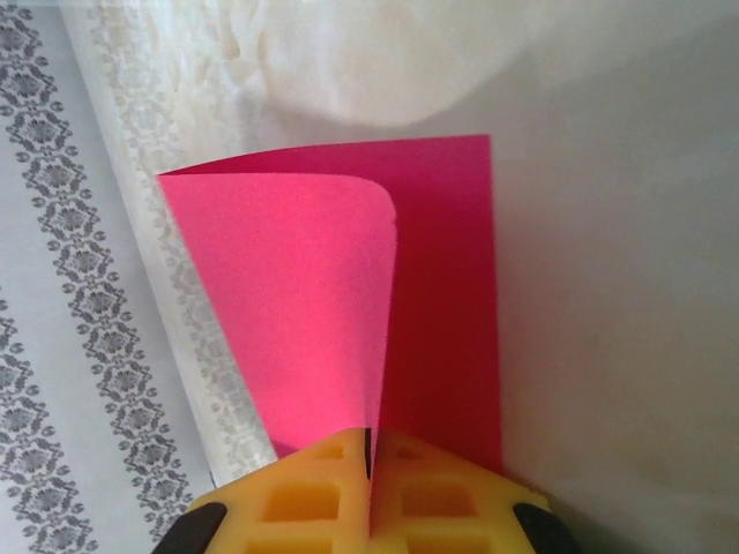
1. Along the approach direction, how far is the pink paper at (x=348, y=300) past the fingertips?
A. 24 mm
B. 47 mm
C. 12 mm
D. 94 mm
C
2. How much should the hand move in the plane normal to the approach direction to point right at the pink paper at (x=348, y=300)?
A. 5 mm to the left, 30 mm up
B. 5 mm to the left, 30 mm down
A
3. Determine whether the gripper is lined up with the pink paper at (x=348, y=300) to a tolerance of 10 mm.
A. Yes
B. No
B
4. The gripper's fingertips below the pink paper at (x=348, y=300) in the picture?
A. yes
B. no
A
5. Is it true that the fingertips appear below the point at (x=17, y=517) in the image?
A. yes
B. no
B
